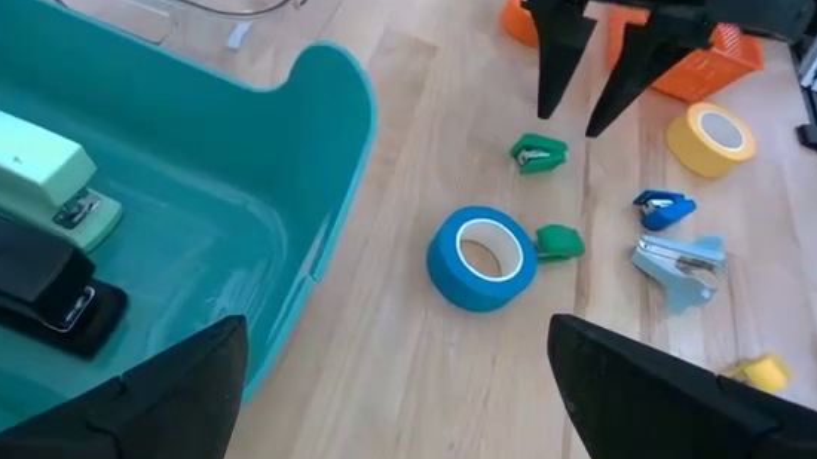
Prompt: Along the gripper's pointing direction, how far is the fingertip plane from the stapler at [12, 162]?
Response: 0.115 m more.

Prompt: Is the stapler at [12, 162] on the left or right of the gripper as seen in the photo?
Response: Left, I think.

